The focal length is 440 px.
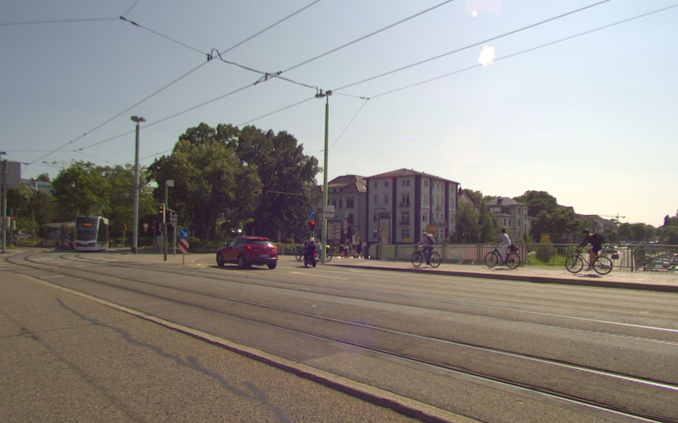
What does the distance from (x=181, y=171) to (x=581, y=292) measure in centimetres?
4698

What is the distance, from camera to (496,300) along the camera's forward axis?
935 centimetres

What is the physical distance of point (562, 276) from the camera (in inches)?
602

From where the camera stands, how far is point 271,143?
78555mm

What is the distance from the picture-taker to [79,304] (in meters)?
9.45

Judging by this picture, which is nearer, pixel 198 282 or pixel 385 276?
pixel 198 282

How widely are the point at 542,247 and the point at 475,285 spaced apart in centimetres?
901

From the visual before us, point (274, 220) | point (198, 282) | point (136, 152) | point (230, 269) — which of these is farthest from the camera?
point (274, 220)

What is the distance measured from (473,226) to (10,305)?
54765 millimetres

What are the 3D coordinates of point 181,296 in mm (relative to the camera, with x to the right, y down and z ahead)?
(-3648, 1925, 10444)

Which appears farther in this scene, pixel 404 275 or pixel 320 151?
pixel 320 151

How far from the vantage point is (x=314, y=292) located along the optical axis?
1083cm

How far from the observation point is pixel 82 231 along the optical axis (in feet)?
151

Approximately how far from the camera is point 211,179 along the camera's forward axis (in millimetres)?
52922

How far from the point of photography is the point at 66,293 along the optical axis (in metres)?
11.4

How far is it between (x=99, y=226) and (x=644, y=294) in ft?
156

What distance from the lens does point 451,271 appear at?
59.9 feet

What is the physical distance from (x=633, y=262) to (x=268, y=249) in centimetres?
1573

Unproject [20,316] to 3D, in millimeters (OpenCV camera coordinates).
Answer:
(-5731, 1837, 8238)

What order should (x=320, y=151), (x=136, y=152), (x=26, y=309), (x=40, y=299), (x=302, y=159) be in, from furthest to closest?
1. (x=302, y=159)
2. (x=136, y=152)
3. (x=320, y=151)
4. (x=40, y=299)
5. (x=26, y=309)

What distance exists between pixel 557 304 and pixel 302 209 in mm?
67403

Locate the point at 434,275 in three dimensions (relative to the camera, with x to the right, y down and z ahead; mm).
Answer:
(3930, 2575, 18028)

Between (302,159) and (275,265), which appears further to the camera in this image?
(302,159)
